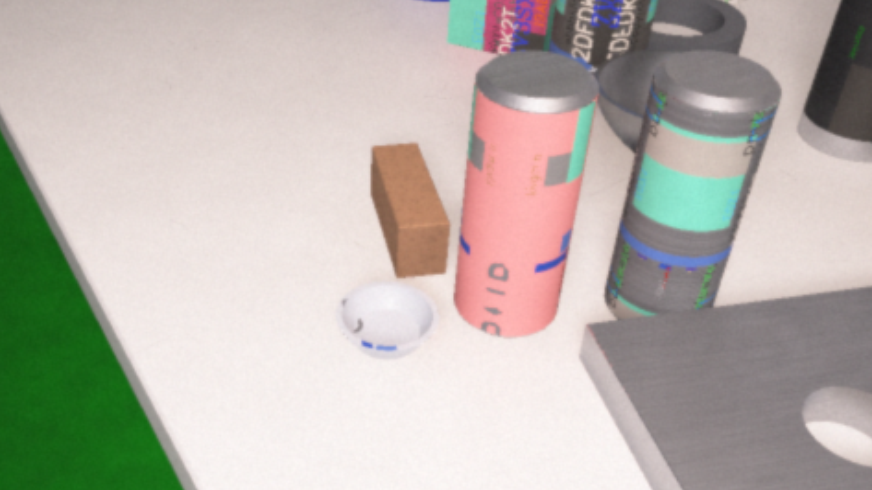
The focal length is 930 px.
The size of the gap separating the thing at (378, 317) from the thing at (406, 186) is 0.019 m.
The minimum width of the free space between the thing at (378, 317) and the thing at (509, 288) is 0.013 m.
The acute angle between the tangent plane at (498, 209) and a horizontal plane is 90 degrees.
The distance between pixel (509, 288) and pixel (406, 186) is 0.097 m.
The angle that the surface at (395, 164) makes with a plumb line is 90 degrees.
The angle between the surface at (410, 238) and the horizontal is 90 degrees.
